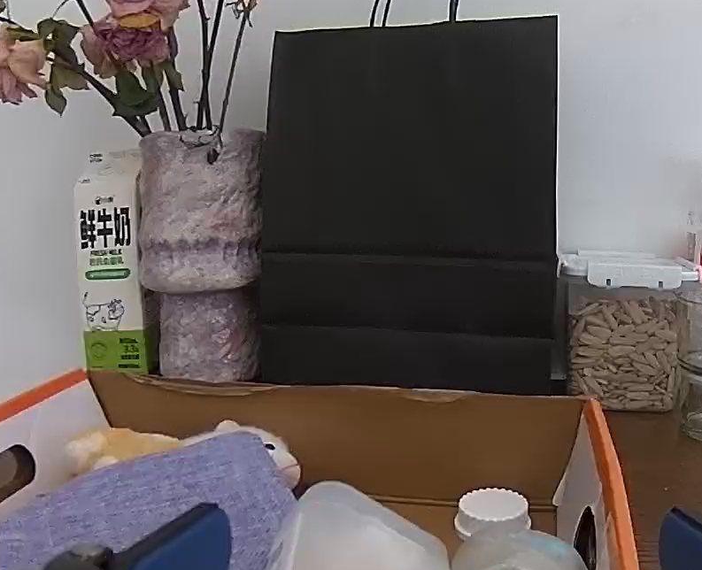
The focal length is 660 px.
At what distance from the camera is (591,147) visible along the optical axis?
1.929 feet

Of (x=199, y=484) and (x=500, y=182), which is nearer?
(x=199, y=484)

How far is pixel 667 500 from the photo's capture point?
1.158 feet

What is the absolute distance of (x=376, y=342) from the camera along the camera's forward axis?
556mm

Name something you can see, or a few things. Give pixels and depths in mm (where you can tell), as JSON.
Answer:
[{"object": "pouch", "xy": [154, 504], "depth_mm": 272}, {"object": "white-capped bottle", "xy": [492, 513]}]

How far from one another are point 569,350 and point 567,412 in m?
0.195

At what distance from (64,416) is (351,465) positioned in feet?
0.614

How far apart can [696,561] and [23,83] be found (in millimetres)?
614

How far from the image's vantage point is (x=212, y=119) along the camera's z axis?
616 millimetres

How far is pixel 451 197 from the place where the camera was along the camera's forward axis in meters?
0.526

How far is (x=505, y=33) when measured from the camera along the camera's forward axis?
19.49 inches

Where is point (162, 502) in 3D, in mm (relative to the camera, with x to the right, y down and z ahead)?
(-86, 94, 274)

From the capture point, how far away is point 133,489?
0.909 feet

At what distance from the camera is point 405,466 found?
36.9cm

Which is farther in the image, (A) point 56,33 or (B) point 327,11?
(B) point 327,11

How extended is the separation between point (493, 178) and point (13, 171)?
2.088 feet

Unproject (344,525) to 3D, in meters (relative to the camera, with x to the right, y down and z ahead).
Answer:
(-0.004, 0.082, 0.217)
